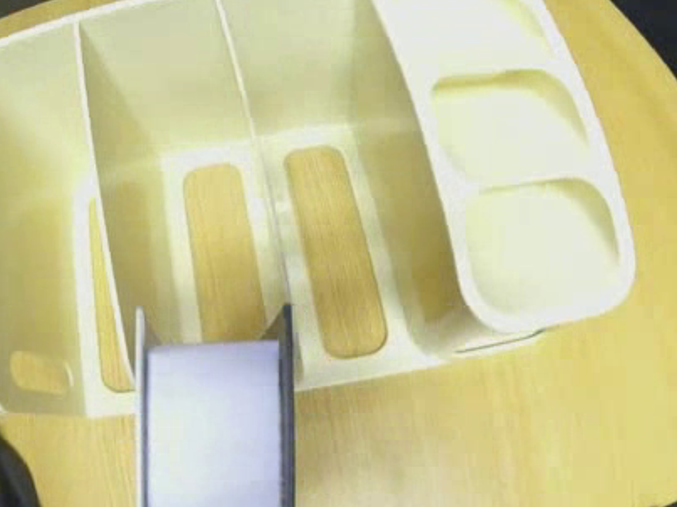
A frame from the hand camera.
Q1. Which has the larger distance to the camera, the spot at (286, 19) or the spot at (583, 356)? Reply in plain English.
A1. From the camera's viewpoint, the farther of the spot at (286, 19) and the spot at (583, 356) is the spot at (583, 356).

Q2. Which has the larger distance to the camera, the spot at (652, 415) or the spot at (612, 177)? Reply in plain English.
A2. From the camera's viewpoint, the farther of the spot at (652, 415) and the spot at (612, 177) is the spot at (652, 415).

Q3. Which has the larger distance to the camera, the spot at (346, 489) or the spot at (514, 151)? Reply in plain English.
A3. From the camera's viewpoint, the farther of the spot at (346, 489) and the spot at (514, 151) is the spot at (346, 489).

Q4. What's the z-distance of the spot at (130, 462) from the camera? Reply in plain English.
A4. The spot at (130, 462) appears at a camera distance of 334 mm.

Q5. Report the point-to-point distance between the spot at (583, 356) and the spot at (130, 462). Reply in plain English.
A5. The 3D distance between the spot at (583, 356) and the spot at (130, 462) comes to 346 mm.

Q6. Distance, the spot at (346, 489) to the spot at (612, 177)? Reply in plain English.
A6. The estimated distance from the spot at (612, 177) to the spot at (346, 489) is 274 mm.

